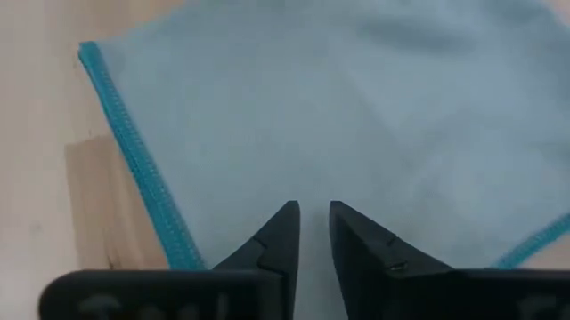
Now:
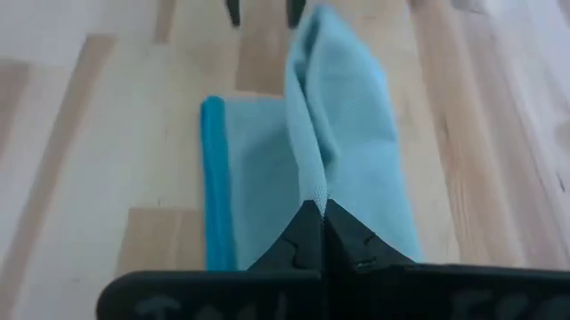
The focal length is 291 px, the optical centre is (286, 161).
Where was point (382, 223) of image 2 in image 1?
[324, 75]
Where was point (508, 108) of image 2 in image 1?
out of view
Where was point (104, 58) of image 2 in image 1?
out of view
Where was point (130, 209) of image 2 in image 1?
[60, 156]
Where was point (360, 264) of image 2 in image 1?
on the gripper
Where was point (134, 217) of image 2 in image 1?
[66, 161]
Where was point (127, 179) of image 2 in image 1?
[47, 129]
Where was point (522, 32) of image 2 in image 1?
out of view
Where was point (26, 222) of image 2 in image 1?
out of view
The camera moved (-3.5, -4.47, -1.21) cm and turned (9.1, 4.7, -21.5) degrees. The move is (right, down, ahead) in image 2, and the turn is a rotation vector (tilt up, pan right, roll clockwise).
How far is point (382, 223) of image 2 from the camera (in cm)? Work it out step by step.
In image 1: (324, 75)
Lens distortion: small
With the camera's turn undone = (324, 75) rotated by (-9.1, -4.7, 21.5) degrees = (319, 138)
Disparity in y = 138 - 223 = -85 px
Pixels from centre = 138 - 161 = -23 px
Depth = (focal length * move down - pixels from centre * move ahead) / disparity = (291 * (-4.47) - (-23) * (-1.21)) / (-85) = (-1300.77 - 27.83) / (-85) = -1328.6 / (-85) = 15.6 cm
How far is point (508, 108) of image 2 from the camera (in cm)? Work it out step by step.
In image 1: out of view, so can't triangulate
Depth ~ 21.7 cm
